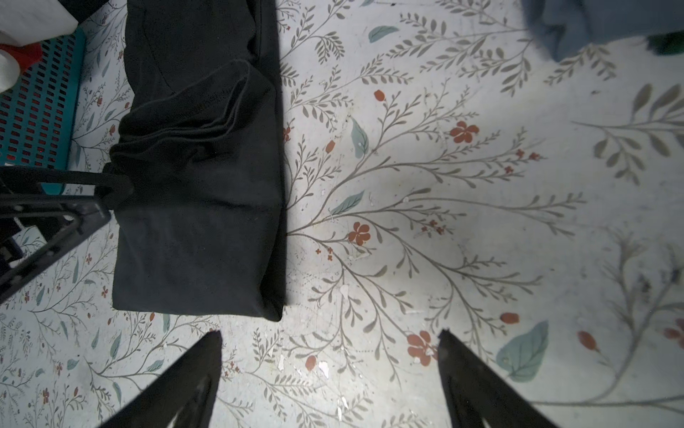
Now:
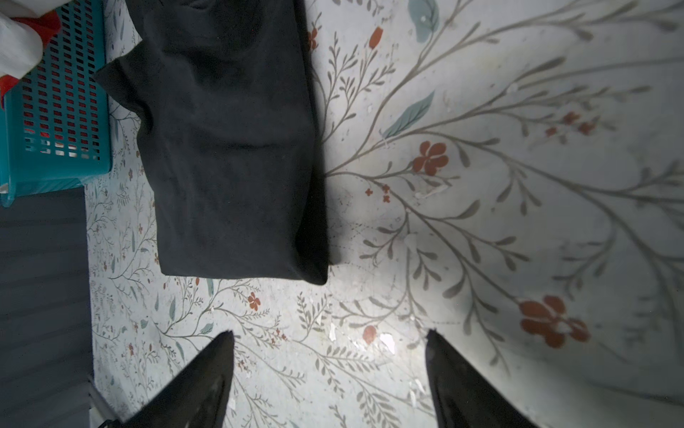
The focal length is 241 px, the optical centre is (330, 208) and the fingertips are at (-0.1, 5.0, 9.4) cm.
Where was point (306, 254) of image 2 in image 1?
[267, 296]
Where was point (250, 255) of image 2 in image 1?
[220, 295]
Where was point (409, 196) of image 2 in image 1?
[345, 257]
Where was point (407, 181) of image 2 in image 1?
[344, 247]
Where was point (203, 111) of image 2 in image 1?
[191, 172]
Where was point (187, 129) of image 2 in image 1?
[170, 181]
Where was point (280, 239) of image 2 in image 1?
[249, 284]
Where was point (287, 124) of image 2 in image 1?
[261, 194]
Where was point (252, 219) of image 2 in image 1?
[225, 265]
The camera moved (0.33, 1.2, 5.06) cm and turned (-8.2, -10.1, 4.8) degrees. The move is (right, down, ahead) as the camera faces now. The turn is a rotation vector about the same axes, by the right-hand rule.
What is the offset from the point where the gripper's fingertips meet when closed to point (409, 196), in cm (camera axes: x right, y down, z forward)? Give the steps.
Same point in image 1: (345, 257)
Lens distortion: small, but non-square pixels can throw off triangulation
Depth ~ 12.0 cm
Right of the camera = (x - centre x) * depth / focal length = (409 - 330) * 12.0 / 241 = 3.9 cm
Down from the camera = (y - centre y) * depth / focal length = (196 - 208) * 12.0 / 241 = -0.6 cm
Offset = (right, down, depth) - fingertips = (3.9, -0.6, 12.0) - (-0.1, 5.0, 9.4) = (4.0, -5.6, 2.6) cm
Between the fingers? no
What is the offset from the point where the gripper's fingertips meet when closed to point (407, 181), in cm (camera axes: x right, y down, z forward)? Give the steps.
Same point in image 1: (344, 247)
Lens distortion: small, but non-square pixels can throw off triangulation
Depth ~ 12.1 cm
Right of the camera = (x - centre x) * depth / focal length = (407 - 330) * 12.1 / 241 = 3.9 cm
Down from the camera = (y - centre y) * depth / focal length = (181 - 208) * 12.1 / 241 = -1.4 cm
Offset = (right, down, depth) - fingertips = (3.9, -1.4, 12.1) - (-0.1, 5.0, 9.4) = (4.0, -6.4, 2.7) cm
Between the fingers? no
